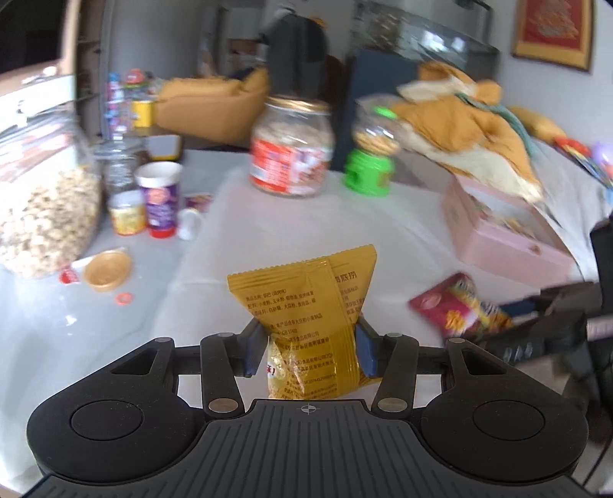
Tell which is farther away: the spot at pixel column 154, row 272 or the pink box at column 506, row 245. The spot at pixel column 154, row 272
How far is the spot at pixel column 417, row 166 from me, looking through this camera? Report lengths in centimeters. 103.1 centimeters
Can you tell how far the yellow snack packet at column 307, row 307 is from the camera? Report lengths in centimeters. 12.1 centimeters
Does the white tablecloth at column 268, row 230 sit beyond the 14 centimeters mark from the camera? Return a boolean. True
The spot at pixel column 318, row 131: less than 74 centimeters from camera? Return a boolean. True
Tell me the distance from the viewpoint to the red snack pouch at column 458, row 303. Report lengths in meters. 0.235 meters
